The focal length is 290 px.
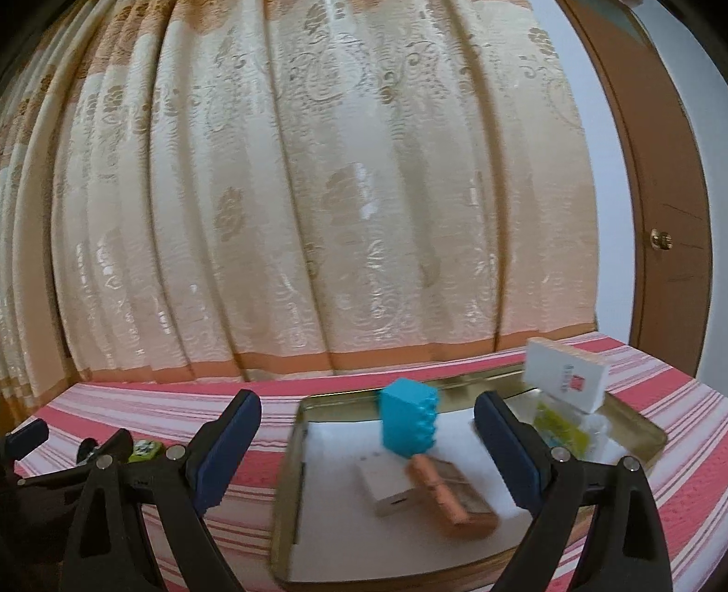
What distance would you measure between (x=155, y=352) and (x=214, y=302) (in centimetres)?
16.0

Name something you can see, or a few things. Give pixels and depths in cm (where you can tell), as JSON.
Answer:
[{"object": "brown door", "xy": [661, 178]}, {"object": "white card box", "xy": [565, 373], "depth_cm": 17.8}, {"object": "yellow-green packet", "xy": [560, 427], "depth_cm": 17.2}, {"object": "blue block", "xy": [408, 423], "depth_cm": 21.8}]

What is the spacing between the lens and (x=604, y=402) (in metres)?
0.184

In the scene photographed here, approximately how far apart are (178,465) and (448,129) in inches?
17.96

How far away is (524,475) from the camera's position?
0.061 meters

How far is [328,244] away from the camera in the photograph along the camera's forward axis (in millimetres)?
402

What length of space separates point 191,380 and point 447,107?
0.605 metres

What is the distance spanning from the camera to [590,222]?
1.274ft

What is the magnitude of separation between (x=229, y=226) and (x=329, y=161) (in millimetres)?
180

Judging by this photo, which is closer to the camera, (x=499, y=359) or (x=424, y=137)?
(x=424, y=137)

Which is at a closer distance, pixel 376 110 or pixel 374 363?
pixel 376 110

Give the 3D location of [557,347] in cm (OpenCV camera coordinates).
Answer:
(15.8, 3.9, 19.2)

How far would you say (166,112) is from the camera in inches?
11.95

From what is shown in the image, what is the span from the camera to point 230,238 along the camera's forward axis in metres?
0.401

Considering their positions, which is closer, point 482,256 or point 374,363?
point 482,256

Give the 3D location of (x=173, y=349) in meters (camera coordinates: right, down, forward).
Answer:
(-0.323, 0.086, 0.402)

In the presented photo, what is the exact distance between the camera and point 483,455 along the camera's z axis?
21.0 cm

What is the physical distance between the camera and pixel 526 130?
0.352m
